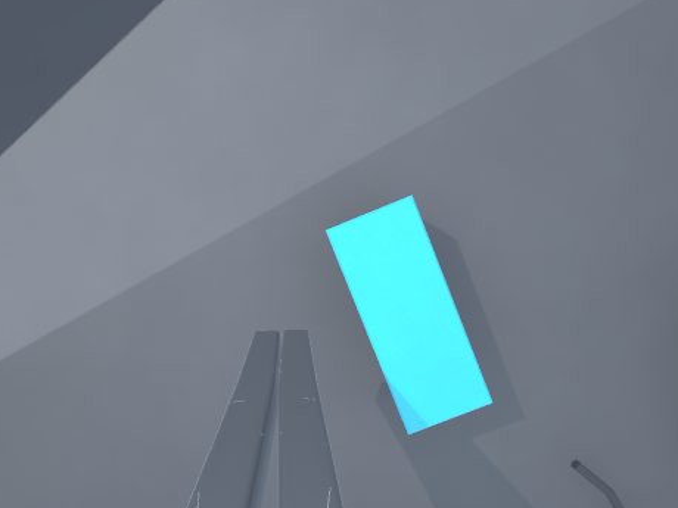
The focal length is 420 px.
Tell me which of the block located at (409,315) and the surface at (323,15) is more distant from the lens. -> My answer is the surface at (323,15).
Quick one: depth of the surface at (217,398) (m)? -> About 0.178 metres.
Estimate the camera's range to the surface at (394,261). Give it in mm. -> Depth: 141 millimetres.
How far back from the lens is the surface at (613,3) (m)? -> 0.175 metres, roughly.
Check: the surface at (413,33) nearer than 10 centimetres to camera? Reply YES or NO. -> NO
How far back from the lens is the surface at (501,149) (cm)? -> About 17.6 centimetres from the camera.
